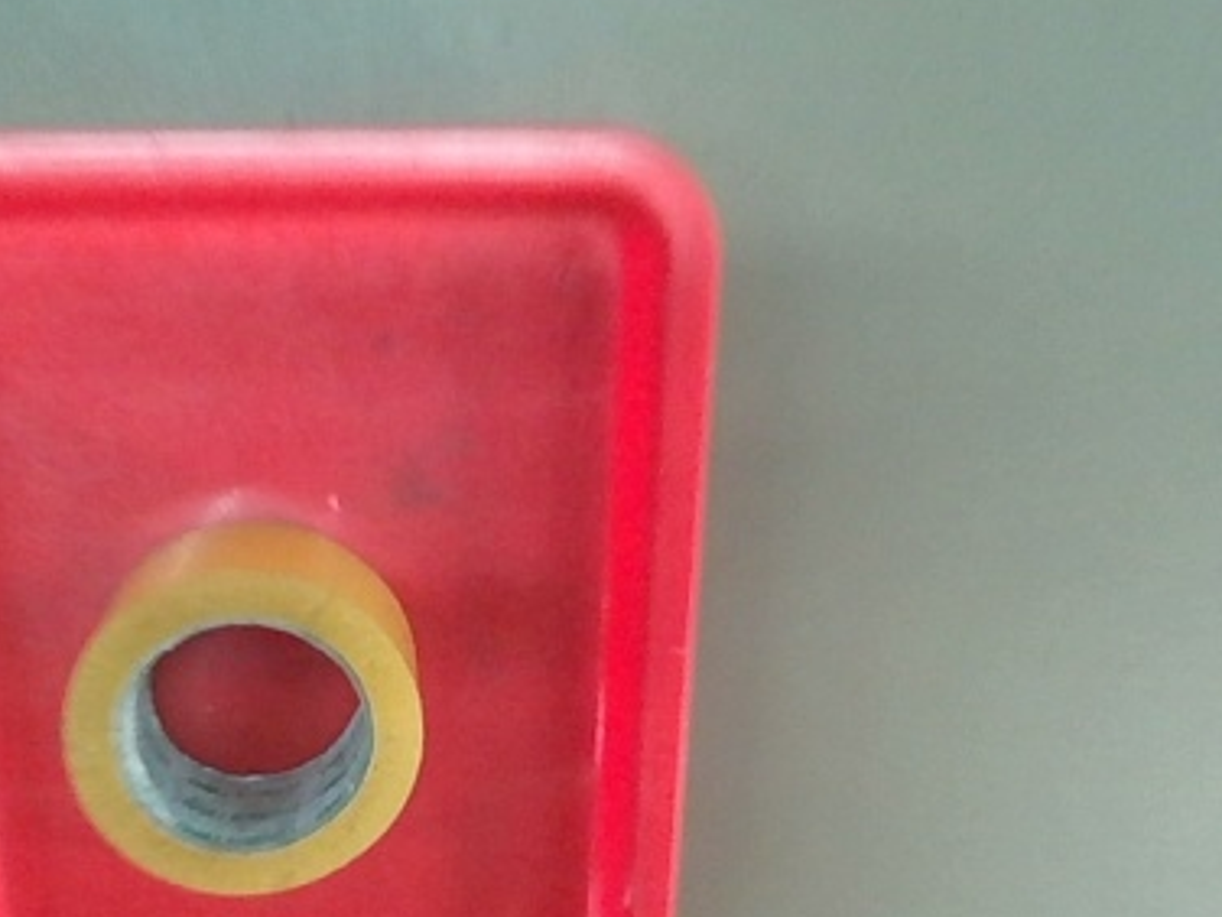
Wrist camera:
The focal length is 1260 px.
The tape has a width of 10.8 cm.
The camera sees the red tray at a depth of 39.4 cm.
